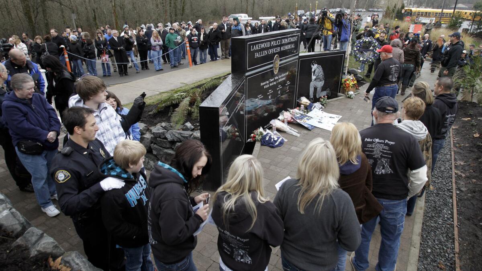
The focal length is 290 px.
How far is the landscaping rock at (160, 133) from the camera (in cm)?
553.5
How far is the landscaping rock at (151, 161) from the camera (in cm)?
574.6
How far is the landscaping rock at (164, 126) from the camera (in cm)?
607.8
